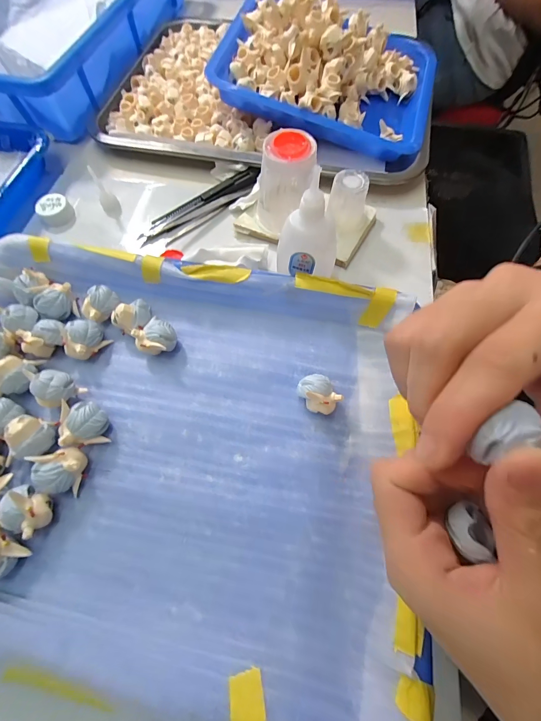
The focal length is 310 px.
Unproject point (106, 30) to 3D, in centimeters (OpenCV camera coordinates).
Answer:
(-18.2, -36.6, 34.4)

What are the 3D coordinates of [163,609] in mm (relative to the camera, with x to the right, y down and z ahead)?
(-61, 140, 175)

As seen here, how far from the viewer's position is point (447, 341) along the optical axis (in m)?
0.109

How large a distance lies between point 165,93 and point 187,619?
1.563 ft

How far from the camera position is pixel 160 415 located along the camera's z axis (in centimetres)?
21.5

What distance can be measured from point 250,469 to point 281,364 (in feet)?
0.251

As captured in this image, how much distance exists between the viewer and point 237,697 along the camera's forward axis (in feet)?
0.472

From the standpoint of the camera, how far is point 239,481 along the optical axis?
0.200m

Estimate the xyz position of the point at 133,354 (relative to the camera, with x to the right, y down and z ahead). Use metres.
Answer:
(-0.104, -0.004, 0.237)

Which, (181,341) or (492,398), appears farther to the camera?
(181,341)

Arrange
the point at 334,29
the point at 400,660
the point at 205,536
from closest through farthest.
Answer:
the point at 400,660 < the point at 205,536 < the point at 334,29

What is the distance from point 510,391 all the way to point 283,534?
14.8cm

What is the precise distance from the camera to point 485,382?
0.100m

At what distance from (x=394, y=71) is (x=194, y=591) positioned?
0.506 m

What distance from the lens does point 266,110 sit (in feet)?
0.993

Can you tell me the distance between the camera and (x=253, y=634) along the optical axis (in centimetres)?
16.7

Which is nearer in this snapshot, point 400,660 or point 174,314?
point 400,660

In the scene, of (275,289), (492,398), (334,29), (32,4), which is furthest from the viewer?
(32,4)

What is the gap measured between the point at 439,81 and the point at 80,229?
2.974ft

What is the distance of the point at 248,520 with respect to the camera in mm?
191

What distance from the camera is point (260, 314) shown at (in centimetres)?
24.8

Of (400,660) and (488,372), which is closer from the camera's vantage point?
(488,372)

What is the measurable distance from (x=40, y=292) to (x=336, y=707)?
0.309m
